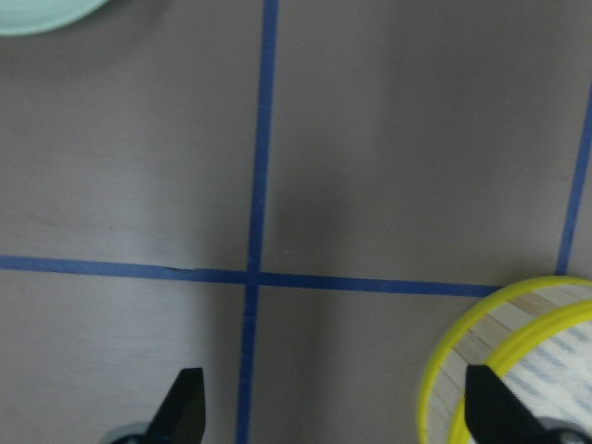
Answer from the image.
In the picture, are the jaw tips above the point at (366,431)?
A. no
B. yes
B.

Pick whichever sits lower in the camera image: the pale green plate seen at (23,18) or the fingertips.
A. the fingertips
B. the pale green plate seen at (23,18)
A.

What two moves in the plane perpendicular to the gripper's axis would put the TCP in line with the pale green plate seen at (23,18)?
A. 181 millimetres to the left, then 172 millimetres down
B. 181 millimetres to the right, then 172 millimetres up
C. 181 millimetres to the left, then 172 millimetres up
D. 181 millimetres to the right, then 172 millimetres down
C.

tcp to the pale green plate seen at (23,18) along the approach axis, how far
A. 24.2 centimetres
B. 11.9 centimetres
B.

